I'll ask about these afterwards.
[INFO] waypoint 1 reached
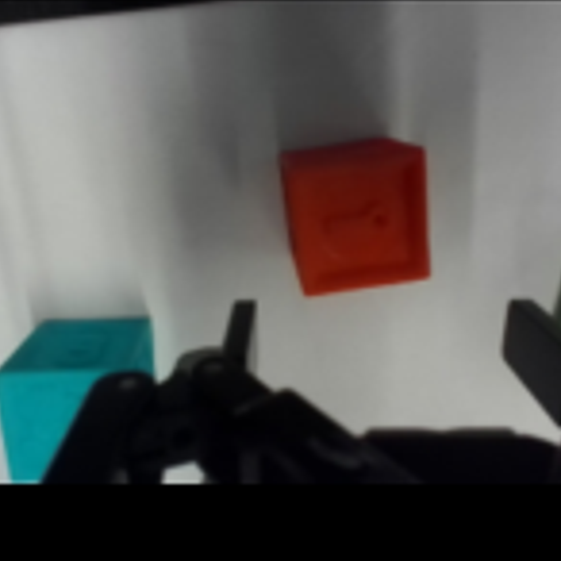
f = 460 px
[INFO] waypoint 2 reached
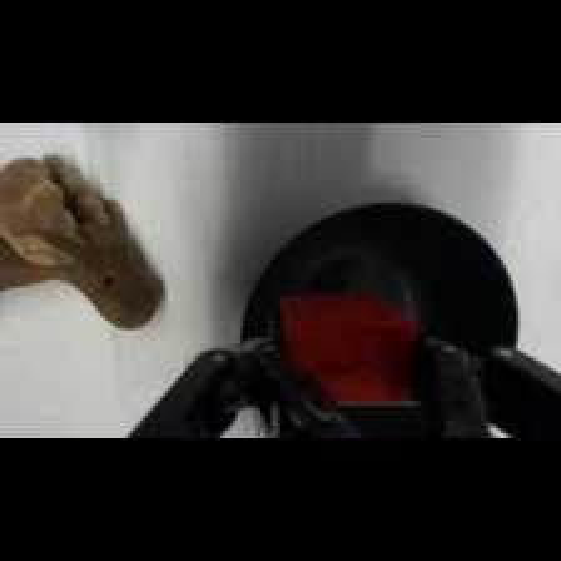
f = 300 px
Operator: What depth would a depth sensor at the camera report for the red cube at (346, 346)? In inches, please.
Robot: 4.9
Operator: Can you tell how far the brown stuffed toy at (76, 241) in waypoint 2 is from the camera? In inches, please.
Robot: 7.2
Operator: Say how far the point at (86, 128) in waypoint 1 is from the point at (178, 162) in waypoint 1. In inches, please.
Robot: 1.8
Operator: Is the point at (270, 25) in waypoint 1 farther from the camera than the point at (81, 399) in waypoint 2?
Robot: No.
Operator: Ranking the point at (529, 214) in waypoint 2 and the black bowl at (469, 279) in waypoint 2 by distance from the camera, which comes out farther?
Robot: point at (529, 214) in waypoint 2
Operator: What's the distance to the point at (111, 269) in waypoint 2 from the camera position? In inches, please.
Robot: 7.7
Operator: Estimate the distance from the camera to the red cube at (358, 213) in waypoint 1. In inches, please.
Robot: 7.4
